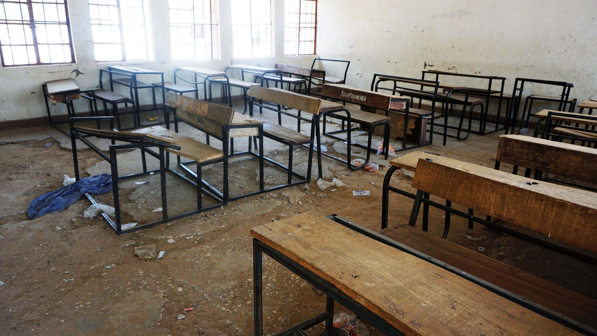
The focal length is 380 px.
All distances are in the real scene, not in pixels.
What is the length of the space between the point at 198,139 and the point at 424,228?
11.2 feet

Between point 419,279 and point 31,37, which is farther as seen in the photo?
point 31,37

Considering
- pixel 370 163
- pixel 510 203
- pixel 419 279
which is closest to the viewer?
pixel 419 279

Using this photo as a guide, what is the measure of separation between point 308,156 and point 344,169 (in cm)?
49

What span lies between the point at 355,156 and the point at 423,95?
1620mm

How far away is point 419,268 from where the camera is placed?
1.08 metres

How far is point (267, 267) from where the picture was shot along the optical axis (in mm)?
2293

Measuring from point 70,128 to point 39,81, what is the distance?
3145mm

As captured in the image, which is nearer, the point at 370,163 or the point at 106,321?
the point at 106,321

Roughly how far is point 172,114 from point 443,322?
6586 millimetres

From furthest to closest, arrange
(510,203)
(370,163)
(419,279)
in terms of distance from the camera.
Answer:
(370,163)
(510,203)
(419,279)

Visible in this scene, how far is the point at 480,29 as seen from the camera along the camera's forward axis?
6500mm

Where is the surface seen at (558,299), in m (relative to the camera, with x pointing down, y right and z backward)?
(0.45, 0.90, -1.31)

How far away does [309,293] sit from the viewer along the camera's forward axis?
207cm

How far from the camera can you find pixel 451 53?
6.97 m

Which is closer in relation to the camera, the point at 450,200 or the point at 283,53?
the point at 450,200

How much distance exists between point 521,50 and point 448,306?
256 inches

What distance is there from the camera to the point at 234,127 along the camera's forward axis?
301 centimetres

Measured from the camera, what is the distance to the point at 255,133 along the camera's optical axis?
10.5 ft

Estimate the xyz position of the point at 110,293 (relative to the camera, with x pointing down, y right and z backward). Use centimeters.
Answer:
(67, -101, -202)

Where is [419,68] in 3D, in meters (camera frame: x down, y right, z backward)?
(-1.97, 2.40, -7.51)

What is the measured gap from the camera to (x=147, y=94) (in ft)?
21.4

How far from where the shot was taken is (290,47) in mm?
8891
